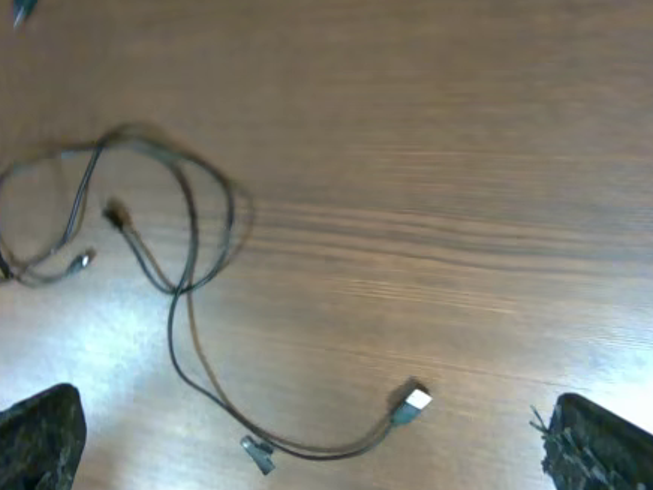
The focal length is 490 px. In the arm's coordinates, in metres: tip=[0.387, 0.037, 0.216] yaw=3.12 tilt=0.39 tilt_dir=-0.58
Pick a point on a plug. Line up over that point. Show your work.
Plug: at (417, 402)
Where the gripper would land: (442, 217)
Gap right in the image ~ -0.009 m
Gap up in the image ~ -0.130 m
Image right, in the arm's axes = (cos(yaw), sin(yaw)) = (cos(3.12), sin(3.12)) = (-1.000, 0.022)
Image up, in the arm's axes = (-sin(yaw), cos(yaw)) = (-0.022, -1.000)
Move = gap right * image right + gap up * image up = -0.009 * (-1.000, 0.022) + (-0.130) * (-0.022, -1.000) = (0.012, 0.130) m
Target = tip + move = (0.387, 0.037) + (0.012, 0.130) = (0.399, 0.167) m
Length of the move = sqrt(0.012**2 + 0.130**2) = 0.131 m
Already lined up (within 0.02 m)? 0.131 >= 0.02, so no
